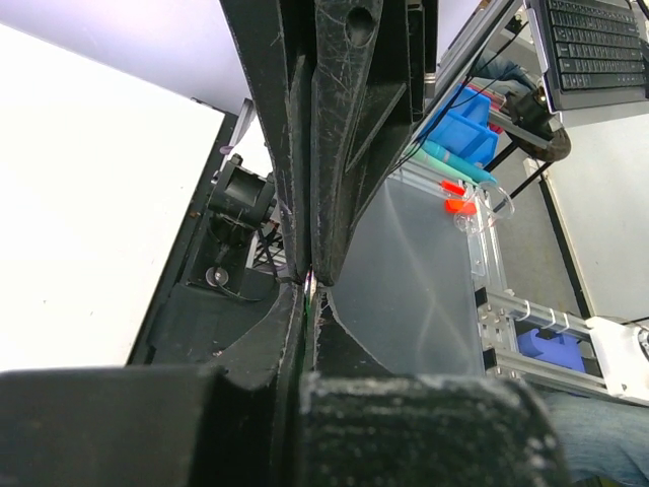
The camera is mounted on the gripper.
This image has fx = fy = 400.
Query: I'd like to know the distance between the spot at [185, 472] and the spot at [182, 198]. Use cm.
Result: My estimate is 60.5 centimeters.
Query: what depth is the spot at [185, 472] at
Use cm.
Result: About 3.2 centimeters from the camera.
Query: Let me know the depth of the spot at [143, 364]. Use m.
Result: That's 0.463 meters.
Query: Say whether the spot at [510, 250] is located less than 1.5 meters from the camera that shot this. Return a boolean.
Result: False
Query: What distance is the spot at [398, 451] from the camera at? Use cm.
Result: That's 3.0 centimeters.
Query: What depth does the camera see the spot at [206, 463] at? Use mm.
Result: Estimated at 36 millimeters.
